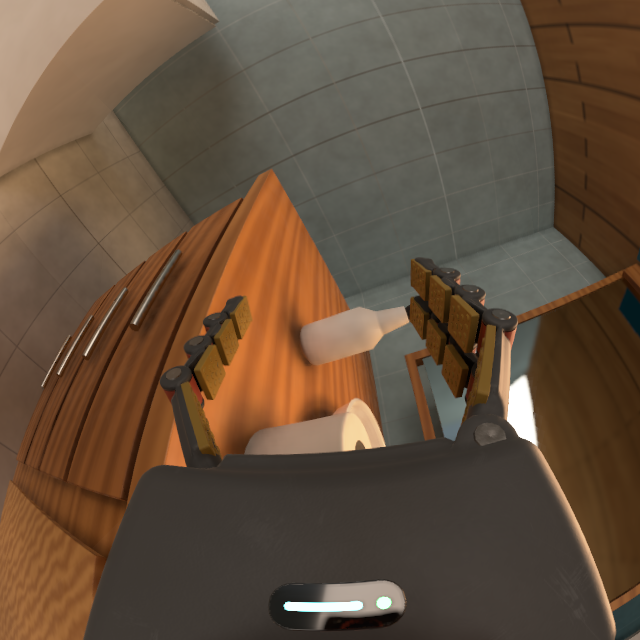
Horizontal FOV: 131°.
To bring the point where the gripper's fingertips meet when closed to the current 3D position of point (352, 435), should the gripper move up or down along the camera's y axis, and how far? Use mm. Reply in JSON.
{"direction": "down", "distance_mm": 107}

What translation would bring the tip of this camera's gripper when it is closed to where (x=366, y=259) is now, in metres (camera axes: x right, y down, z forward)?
(0.326, -0.423, 1.785)

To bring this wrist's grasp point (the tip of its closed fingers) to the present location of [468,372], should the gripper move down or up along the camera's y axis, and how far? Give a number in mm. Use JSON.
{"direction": "down", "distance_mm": 33}

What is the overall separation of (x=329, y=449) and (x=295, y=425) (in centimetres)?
5.5

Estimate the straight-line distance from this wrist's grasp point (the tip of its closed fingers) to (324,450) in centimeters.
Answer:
11.3

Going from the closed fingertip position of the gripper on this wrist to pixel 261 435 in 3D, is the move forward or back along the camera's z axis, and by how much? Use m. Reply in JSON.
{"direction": "forward", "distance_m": 0.076}

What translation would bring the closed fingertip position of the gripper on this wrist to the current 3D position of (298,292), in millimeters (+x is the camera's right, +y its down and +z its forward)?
(-46, -42, 347)

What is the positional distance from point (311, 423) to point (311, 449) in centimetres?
3.3

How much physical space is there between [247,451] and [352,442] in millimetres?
94

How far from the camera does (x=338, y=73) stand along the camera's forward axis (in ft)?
3.544

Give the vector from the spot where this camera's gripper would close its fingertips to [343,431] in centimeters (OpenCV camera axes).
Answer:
(1.3, 9.7, 4.2)

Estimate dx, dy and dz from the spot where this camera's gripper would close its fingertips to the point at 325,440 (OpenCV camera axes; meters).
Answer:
(-0.002, 0.103, 0.039)

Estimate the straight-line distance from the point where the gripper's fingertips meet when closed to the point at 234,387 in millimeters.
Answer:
140

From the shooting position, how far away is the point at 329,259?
1948 mm

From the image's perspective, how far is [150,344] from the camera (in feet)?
0.954

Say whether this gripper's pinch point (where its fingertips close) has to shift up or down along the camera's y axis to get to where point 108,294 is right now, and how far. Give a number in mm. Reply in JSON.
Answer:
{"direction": "up", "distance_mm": 70}

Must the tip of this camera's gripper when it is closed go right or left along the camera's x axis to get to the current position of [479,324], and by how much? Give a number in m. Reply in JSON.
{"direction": "right", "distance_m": 0.060}

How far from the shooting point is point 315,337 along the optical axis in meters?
0.416

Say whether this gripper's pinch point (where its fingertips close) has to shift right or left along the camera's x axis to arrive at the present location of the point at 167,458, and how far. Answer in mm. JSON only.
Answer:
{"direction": "left", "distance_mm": 107}

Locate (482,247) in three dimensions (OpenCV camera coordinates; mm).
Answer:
(1249, -557, 1863)
